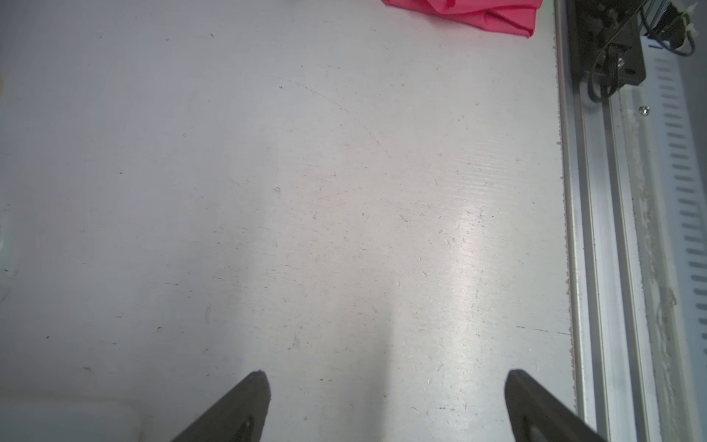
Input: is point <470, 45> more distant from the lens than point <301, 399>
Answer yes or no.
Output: Yes.
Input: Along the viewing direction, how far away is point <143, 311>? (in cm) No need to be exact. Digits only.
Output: 18
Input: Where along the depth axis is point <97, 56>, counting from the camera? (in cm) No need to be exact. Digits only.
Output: 23
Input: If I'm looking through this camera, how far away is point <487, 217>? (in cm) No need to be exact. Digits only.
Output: 21
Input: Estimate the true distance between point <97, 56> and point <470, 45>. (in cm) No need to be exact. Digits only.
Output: 36
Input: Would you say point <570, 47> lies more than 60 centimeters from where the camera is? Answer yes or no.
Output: No.
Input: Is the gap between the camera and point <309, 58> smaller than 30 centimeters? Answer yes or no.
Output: Yes.
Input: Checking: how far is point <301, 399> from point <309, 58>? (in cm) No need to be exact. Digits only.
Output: 27
